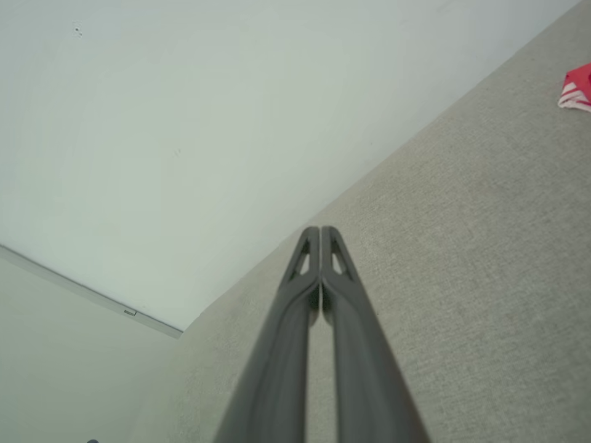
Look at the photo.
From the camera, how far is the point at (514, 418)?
Approximately 5.6 in

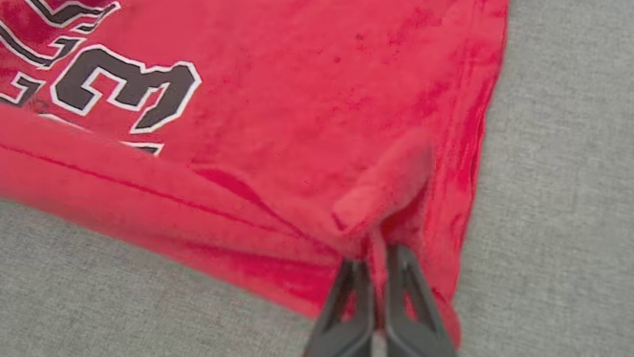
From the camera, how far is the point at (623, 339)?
Approximately 6.2 in

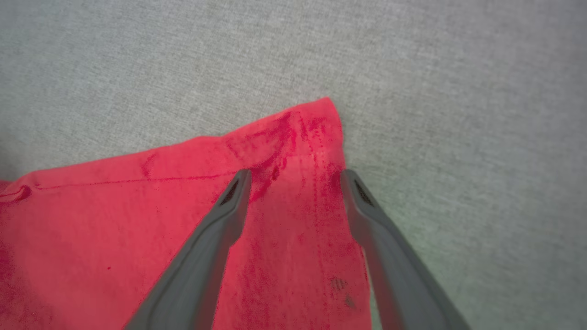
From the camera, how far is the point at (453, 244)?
Approximately 3.9 in

